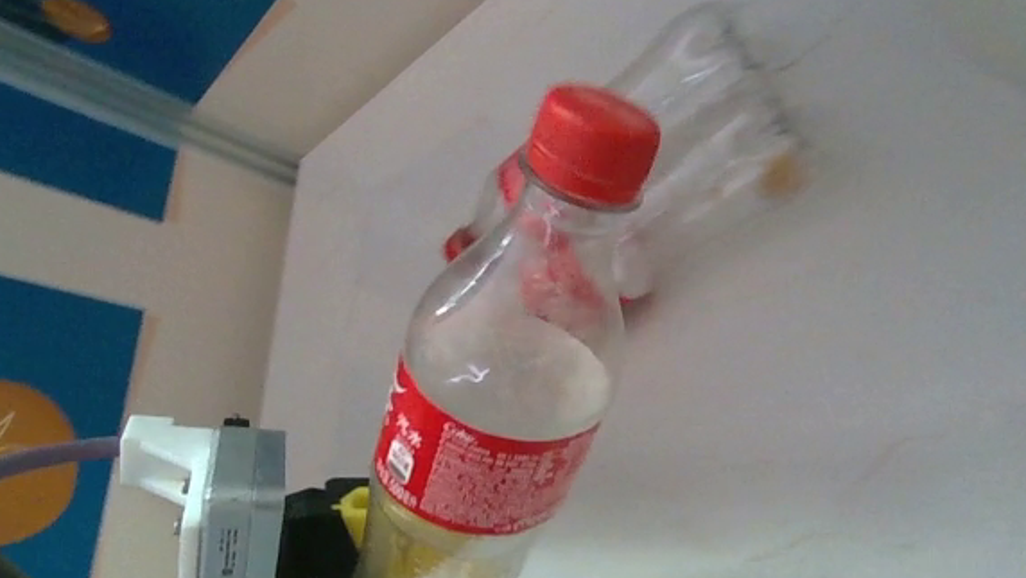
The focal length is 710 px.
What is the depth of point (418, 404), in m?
0.197
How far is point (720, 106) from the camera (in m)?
0.363
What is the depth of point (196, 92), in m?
0.805
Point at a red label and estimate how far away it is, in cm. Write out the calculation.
Location: (469, 481)
Opposite edges: (382, 430), (565, 493)
Size in pixels = √((565 - 382)² + (493 - 430)²) = 194 px
True size ≈ 6.0 cm
Depth = focal length · true size / size in pixels = 710 · 6.0 / 194 = 22.0 cm
